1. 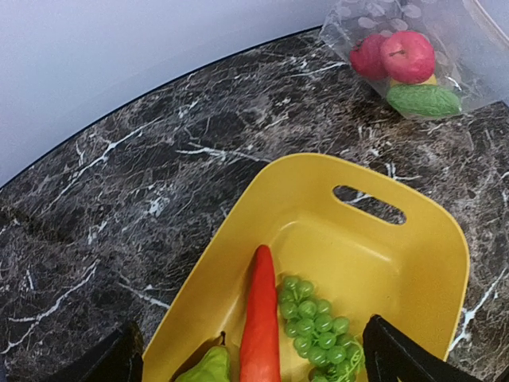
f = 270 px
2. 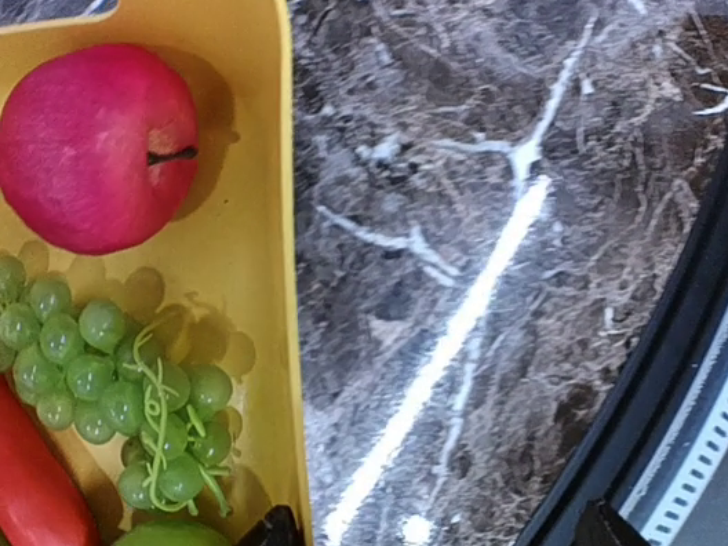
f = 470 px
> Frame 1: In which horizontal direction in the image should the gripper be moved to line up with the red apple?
Right
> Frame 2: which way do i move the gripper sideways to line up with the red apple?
Left
